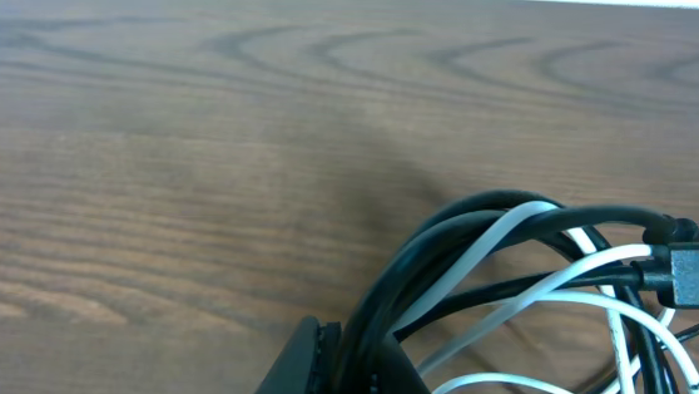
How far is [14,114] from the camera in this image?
32.1 cm

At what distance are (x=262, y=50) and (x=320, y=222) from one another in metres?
0.18

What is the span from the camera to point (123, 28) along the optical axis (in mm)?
380

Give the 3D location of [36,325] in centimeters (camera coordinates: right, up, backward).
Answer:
(-18.6, -7.6, -23.7)

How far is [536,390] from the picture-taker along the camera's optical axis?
8.94 inches

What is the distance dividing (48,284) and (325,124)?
216mm

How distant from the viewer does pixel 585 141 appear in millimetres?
323

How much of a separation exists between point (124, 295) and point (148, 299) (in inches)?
0.61

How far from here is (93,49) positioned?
363 mm

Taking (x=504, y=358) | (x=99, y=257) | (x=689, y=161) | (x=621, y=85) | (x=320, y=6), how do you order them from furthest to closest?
(x=320, y=6)
(x=621, y=85)
(x=689, y=161)
(x=99, y=257)
(x=504, y=358)

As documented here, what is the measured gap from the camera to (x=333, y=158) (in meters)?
0.31

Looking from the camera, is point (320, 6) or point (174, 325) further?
point (320, 6)

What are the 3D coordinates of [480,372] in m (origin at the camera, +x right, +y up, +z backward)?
(0.074, -0.099, -0.231)

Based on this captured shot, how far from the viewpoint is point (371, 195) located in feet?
0.95

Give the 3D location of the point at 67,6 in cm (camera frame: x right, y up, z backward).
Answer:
(-28.0, 18.8, -39.5)

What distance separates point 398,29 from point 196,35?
192 mm

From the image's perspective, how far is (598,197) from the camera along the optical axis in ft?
0.97

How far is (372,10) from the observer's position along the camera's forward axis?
0.40 m

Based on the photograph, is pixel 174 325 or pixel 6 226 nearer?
pixel 174 325

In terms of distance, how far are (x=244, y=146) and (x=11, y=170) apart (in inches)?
6.72

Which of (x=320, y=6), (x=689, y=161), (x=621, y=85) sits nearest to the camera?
(x=689, y=161)

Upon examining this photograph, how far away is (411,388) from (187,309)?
21.4 centimetres

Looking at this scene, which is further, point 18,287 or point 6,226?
point 6,226
